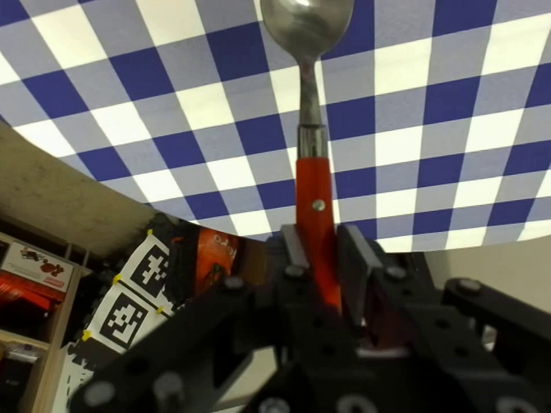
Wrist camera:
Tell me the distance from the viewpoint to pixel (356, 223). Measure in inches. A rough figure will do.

19 inches, roughly.

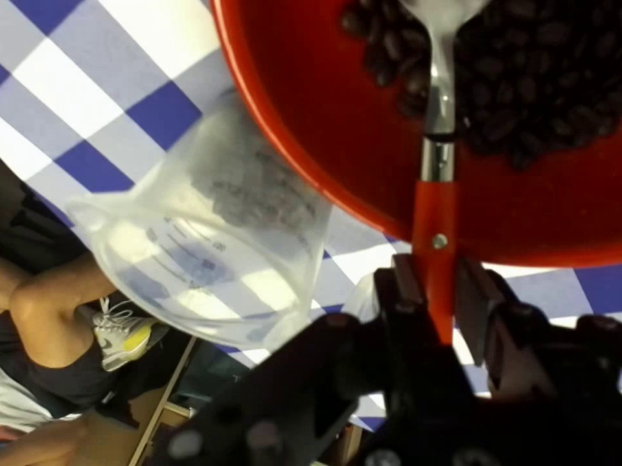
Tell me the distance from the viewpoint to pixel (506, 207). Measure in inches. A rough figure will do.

7 inches, roughly.

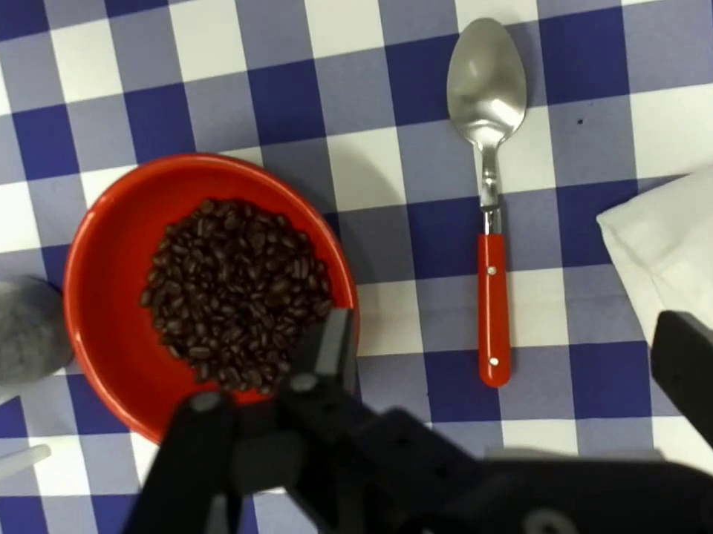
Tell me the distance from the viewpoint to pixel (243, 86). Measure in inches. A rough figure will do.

12 inches, roughly.

